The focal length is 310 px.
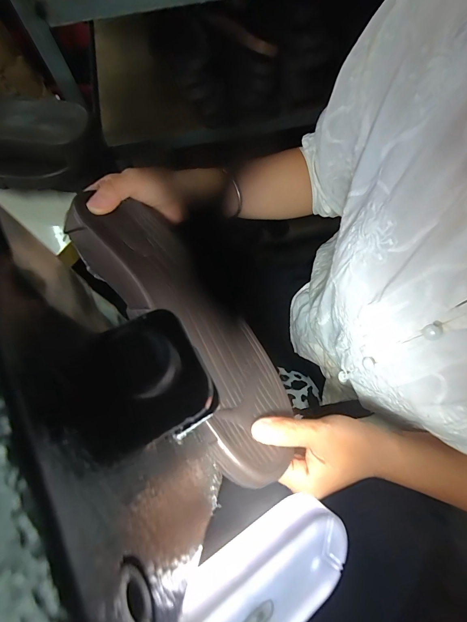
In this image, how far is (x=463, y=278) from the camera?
0.703 feet

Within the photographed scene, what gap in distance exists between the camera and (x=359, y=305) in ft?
0.90

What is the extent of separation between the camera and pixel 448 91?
196 millimetres

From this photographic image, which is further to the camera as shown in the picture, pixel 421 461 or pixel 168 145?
pixel 168 145

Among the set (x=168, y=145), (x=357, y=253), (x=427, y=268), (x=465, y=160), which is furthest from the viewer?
(x=168, y=145)

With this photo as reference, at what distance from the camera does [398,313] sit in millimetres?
247

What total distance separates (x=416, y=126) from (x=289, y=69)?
0.52m

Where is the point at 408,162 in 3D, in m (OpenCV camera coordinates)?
(0.126, -0.106, 0.225)

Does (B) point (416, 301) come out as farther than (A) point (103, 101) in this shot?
No

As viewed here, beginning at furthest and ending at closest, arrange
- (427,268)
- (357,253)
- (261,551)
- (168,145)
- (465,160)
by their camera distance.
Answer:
1. (168,145)
2. (357,253)
3. (427,268)
4. (465,160)
5. (261,551)

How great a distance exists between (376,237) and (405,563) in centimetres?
118.9

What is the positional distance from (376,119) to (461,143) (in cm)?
7.4

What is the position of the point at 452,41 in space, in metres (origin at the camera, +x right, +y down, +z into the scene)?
(0.132, -0.163, 0.189)

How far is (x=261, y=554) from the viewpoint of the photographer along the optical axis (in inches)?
3.56

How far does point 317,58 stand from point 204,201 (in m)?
0.46

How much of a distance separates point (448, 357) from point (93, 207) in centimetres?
31.2

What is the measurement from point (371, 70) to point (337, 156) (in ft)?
0.29

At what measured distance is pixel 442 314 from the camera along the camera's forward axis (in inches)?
9.01

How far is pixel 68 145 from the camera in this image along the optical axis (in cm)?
40.1

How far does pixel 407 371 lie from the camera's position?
25.2 cm

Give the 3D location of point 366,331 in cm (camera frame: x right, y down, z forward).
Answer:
(11.6, 1.7, 27.3)

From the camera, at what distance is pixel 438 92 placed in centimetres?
20.1

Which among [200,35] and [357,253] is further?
[200,35]
